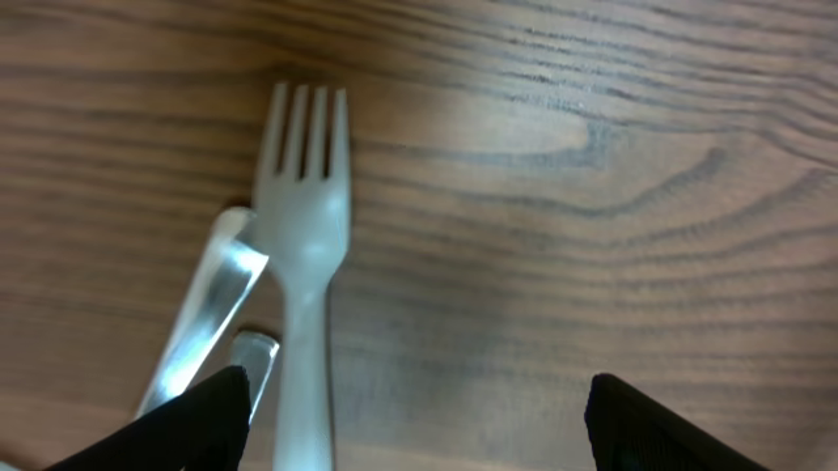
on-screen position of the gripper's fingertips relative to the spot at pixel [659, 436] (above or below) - above
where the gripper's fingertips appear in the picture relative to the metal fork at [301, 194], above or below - below
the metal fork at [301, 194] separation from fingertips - 0.060m
